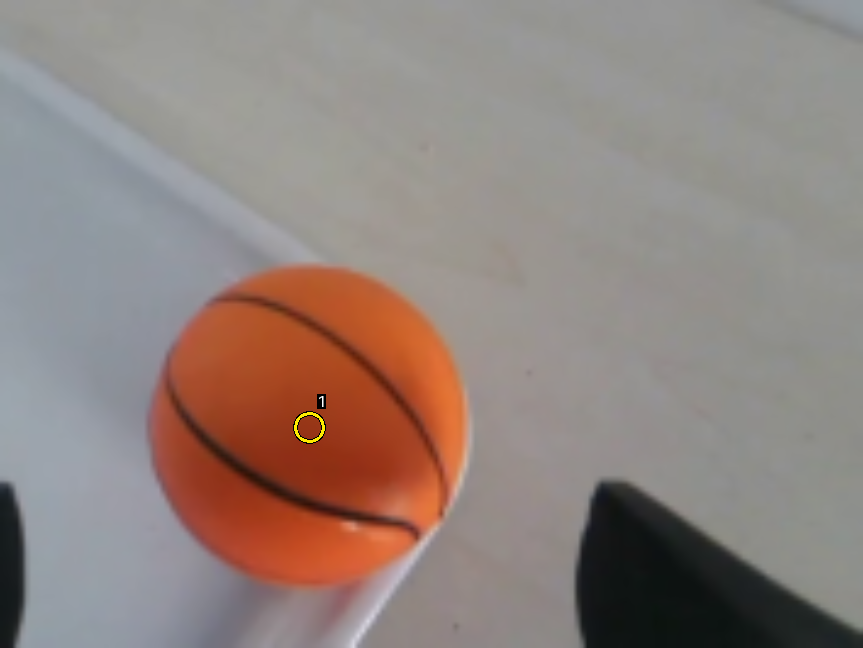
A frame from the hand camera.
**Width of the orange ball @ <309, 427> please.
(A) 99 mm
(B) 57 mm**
(B) 57 mm

